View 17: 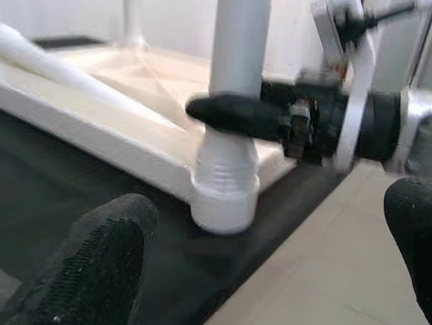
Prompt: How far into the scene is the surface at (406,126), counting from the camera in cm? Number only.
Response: 21.7

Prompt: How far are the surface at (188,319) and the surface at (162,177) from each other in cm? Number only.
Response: 13.7

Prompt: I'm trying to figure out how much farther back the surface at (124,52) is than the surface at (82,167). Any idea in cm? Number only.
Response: 26.5

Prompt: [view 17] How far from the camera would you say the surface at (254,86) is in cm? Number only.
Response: 24.6

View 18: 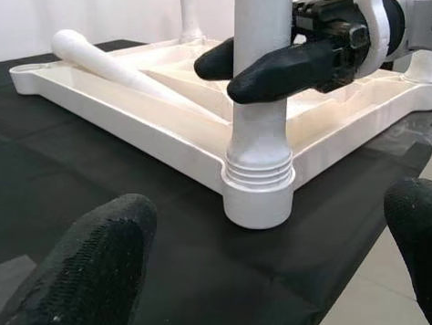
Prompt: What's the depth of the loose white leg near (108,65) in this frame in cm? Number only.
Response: 49.3

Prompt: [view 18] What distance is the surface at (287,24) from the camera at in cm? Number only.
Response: 21.4

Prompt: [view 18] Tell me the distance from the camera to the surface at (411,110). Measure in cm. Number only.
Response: 48.6

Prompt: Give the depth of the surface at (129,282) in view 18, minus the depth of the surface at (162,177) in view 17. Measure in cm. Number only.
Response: -25.6

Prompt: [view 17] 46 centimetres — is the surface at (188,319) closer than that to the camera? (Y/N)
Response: Y.

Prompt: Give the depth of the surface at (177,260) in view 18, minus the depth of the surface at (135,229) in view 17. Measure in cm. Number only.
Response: 16.9

